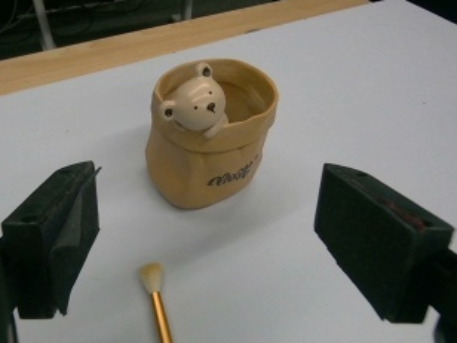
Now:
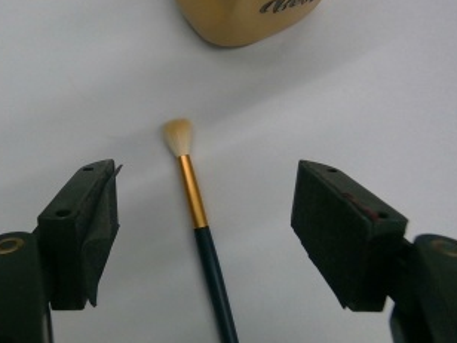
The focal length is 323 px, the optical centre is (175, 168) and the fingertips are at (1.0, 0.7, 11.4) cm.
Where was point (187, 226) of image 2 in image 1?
out of view
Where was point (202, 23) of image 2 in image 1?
[169, 192]
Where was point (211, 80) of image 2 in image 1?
[177, 233]
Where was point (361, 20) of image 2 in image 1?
[286, 188]
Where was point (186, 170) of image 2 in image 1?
[157, 305]
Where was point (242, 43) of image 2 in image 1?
[199, 206]
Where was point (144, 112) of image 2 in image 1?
[124, 258]
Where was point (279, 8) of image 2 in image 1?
[220, 182]
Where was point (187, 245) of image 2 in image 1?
out of view
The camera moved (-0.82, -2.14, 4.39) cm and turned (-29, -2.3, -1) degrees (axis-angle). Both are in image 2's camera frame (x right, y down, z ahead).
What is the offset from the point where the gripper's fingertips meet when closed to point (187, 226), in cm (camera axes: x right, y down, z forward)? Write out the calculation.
Same point in image 1: out of view, so can't triangulate
Depth ≈ 15.5 cm
Right of the camera = (x - centre x) * depth / focal length = (187 - 175) * 15.5 / 323 = 0.6 cm
Down from the camera = (y - centre y) * depth / focal length = (226 - 168) * 15.5 / 323 = 2.8 cm
From the fingertips = (right, down, depth) - fingertips = (0.6, 2.8, 15.5) - (1.0, 0.7, 11.4) = (-0.4, 2.1, 4.1) cm
Between the fingers? no
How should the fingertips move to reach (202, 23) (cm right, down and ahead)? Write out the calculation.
Same point in image 1: (169, 192)
Lens distortion: small
Corrected for the turn = (169, 192) rotated by (29, 2.3, 1) degrees = (183, 19)
Disparity in x = 183 - 202 = -19 px
Pixels from centre = 183 - 175 = 8 px
Depth = (focal length * move right - pixels from centre * move ahead) / disparity = (323 * (-0.82) - 8 * 4.39) / (-19) = (-264.86 - 35.12) / (-19) = -299.98 / (-19) = 15.8 cm
Right of the camera = (x - centre x) * depth / focal length = (202 - 175) * 15.8 / 323 = 1.3 cm
Down from the camera = (y - centre y) * depth / focal length = (23 - 168) * 15.8 / 323 = -7.1 cm
From the fingertips = (right, down, depth) - fingertips = (1.3, -7.1, 15.8) - (1.0, 0.7, 11.4) = (0.3, -7.8, 4.4) cm
Between the fingers? no
